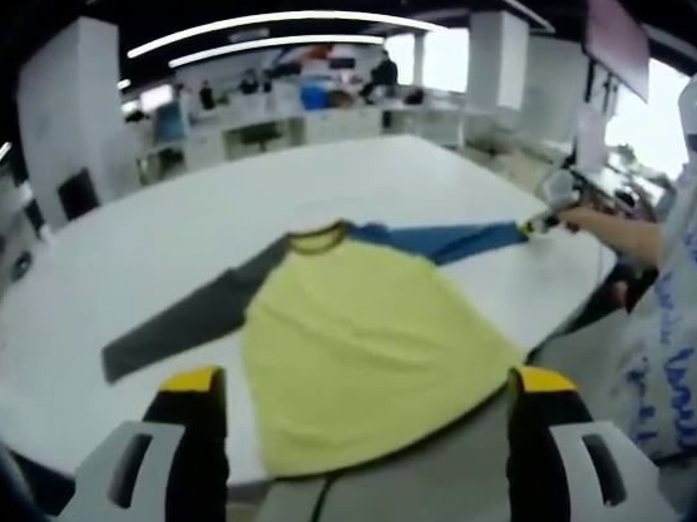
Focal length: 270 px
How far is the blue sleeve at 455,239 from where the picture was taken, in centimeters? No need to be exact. About 54 centimeters.
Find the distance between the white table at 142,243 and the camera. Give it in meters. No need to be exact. About 0.59 meters.
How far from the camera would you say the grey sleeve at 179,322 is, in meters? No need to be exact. About 0.39 meters.
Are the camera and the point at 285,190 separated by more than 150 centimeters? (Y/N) N.
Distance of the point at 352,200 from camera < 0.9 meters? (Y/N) Y.
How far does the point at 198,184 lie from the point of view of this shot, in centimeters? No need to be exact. About 88 centimeters.
